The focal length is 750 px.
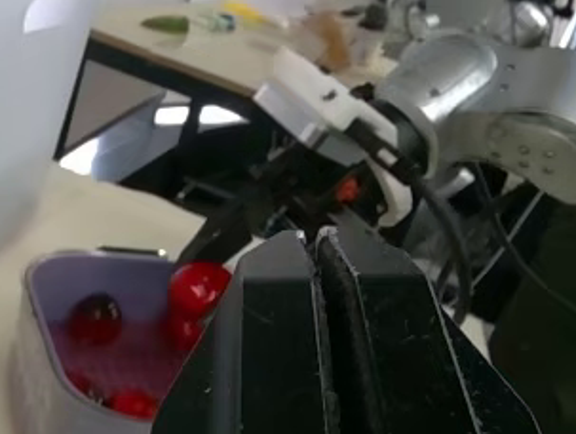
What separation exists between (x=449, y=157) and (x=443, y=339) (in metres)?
0.321

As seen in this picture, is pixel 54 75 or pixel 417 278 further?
pixel 54 75

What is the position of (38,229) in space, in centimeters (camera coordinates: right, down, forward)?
(-20.1, 1.0, 59.5)

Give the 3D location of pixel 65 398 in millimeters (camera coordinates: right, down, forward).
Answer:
(-94, 77, 313)

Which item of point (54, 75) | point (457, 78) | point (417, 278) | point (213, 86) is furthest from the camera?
point (213, 86)

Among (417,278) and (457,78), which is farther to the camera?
(457,78)

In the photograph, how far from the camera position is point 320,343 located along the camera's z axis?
68 millimetres

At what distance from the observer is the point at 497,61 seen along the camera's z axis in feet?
1.245

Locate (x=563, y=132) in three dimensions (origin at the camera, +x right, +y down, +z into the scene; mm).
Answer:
(128, -39, 356)

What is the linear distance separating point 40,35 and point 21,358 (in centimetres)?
19.8

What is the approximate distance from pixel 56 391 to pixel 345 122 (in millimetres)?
171

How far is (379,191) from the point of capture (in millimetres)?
357

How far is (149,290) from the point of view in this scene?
44.5 cm

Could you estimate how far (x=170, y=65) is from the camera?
1.285 m

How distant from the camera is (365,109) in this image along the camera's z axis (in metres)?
0.341

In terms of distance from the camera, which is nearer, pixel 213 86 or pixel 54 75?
pixel 54 75

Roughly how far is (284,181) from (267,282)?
297mm

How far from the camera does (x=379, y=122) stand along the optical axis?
0.341 m

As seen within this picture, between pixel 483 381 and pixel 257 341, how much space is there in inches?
0.79

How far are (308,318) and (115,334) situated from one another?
0.375 metres

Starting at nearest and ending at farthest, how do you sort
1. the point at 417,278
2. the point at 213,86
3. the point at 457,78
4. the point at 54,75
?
the point at 417,278, the point at 457,78, the point at 54,75, the point at 213,86

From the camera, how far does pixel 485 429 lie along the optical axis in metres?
0.063

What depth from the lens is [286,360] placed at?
0.065m
